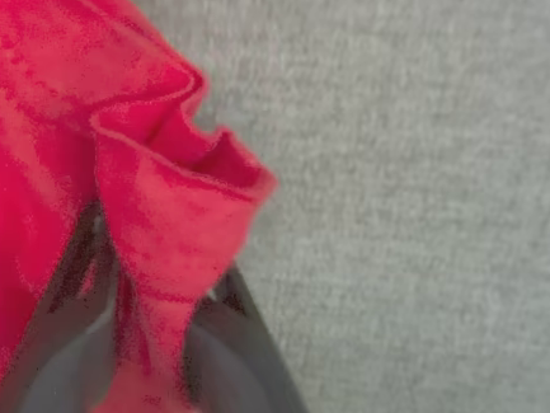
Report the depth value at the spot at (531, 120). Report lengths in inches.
5.0 inches
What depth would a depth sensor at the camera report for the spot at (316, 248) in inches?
5.1 inches
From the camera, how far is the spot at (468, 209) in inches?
5.1 inches
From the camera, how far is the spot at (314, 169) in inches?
4.9 inches
